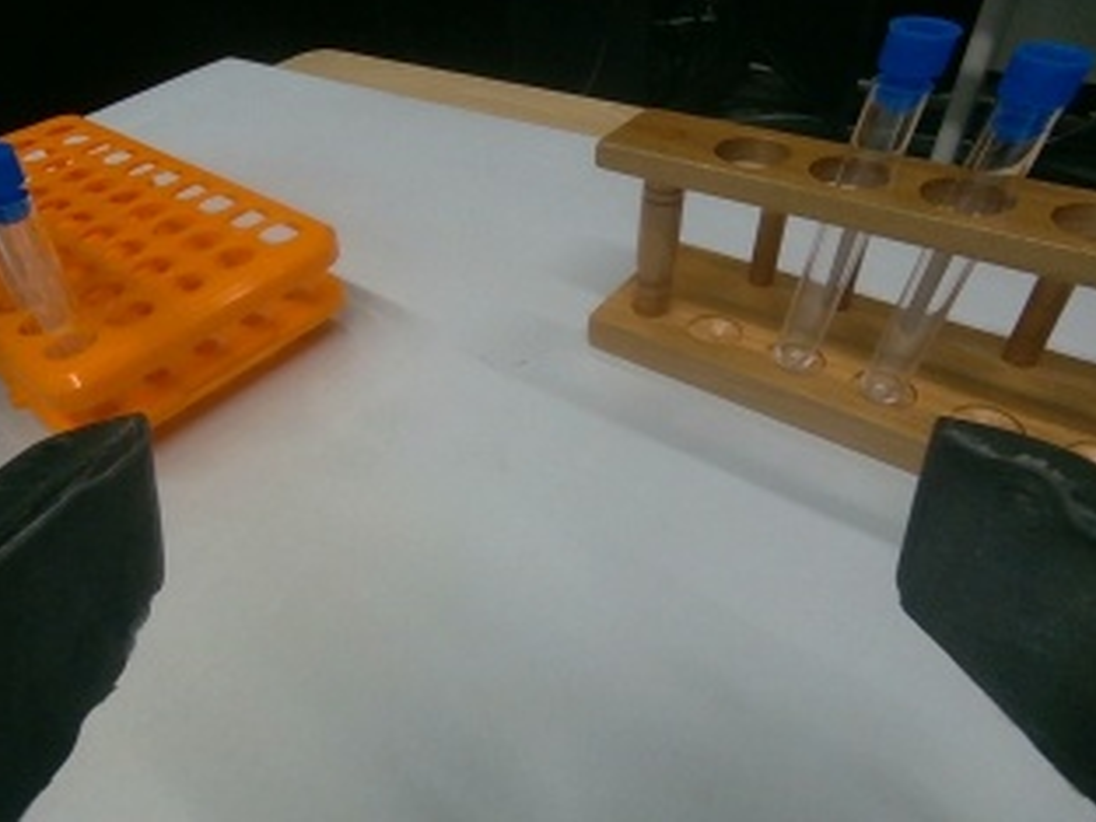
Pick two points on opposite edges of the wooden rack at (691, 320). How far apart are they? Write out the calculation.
Physical size: about 9.0 cm
Edges: (872, 452), (925, 163)
Size in the image = sqrt((925 - 872)^2 + (452 - 163)^2) = 294 px
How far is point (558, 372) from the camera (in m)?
0.296
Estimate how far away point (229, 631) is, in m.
0.224
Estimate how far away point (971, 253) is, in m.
0.196
